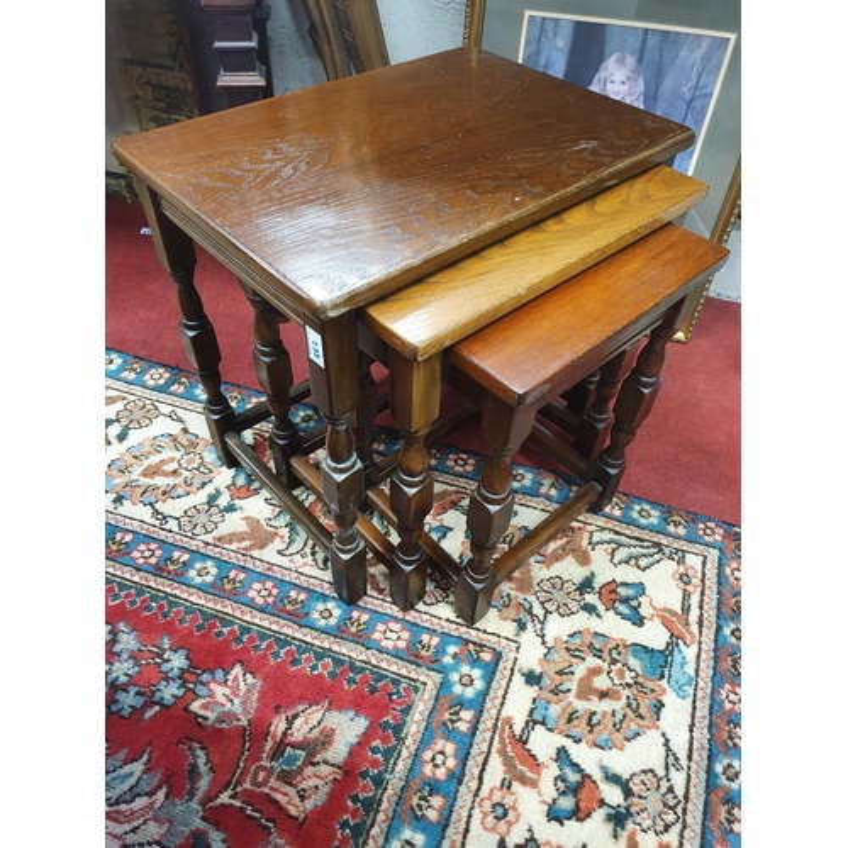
Q: Depth estimate for the table leg at (190,319), please.
[A] 9.1 feet [B] 19.9 feet [C] 4.2 feet [D] 1.9 feet
A: [C] 4.2 feet
Q: What's the real length of the table leg at (190,319), longest dimension?
[A] 4.7 feet [B] 1.4 feet [C] 2.6 feet
A: [B] 1.4 feet
